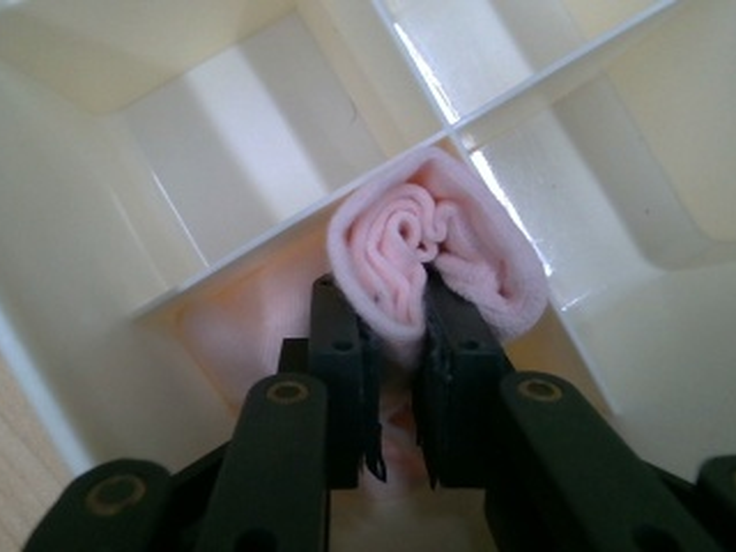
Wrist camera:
Input: Estimate depth: the spot at [288, 426]. Don't use digits.
Output: six centimetres
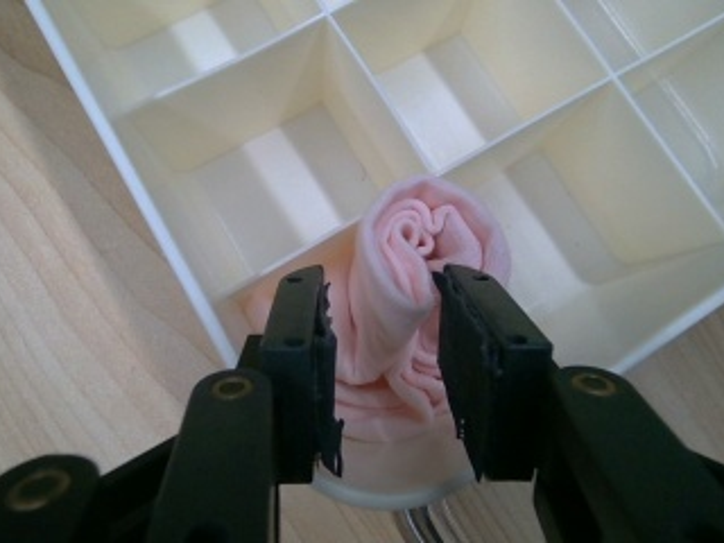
Input: Estimate depth: the rolled pink cloth seen at [424, 240]. Don't use digits.
Output: thirteen centimetres
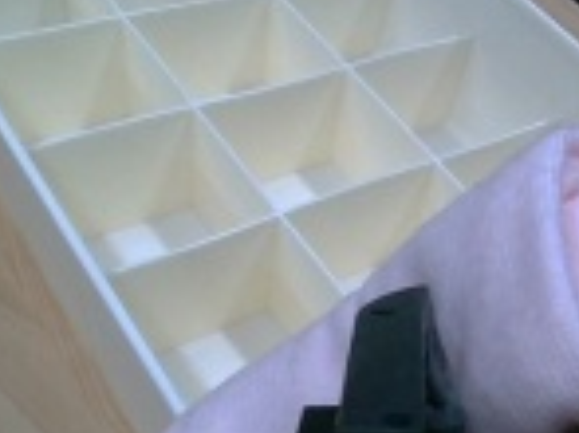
Input: Estimate depth: the spot at [1, 25]. Don't use digits.
Output: thirty-eight centimetres
